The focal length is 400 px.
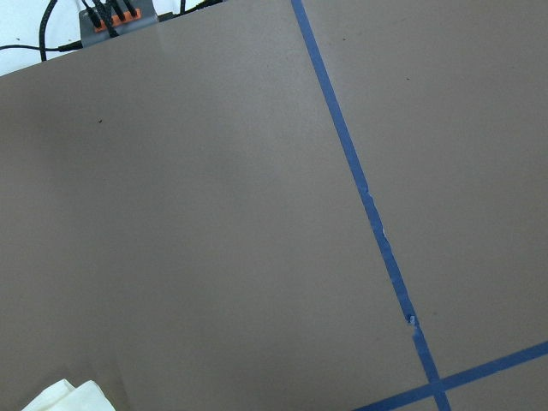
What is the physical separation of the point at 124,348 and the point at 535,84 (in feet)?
1.47

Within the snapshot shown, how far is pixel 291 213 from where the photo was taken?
0.36 metres

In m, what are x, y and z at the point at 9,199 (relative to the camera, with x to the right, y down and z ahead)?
(-0.249, -0.004, 0.370)

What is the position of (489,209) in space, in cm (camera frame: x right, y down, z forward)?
(19.2, 0.5, 35.5)

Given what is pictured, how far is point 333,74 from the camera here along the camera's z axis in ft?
1.24

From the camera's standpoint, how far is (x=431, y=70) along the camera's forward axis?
37.7 centimetres

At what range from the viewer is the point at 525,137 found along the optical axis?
36.4cm

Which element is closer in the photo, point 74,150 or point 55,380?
point 55,380

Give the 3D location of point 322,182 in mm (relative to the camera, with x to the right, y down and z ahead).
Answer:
(43, -20, 363)

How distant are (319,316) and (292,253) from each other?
5.9 centimetres

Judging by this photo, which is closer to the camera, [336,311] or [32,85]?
[336,311]

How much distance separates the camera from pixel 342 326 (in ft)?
1.13

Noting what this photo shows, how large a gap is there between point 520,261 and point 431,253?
0.252 feet

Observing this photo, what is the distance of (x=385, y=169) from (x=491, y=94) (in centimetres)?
12.5

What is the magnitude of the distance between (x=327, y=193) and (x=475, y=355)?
0.19 metres

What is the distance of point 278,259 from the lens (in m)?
0.35

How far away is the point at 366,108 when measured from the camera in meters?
0.37

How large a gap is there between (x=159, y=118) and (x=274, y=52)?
128 mm

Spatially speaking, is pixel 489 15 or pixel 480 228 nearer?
pixel 480 228

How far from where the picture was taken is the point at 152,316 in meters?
0.35

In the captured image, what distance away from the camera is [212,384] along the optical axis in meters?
0.34
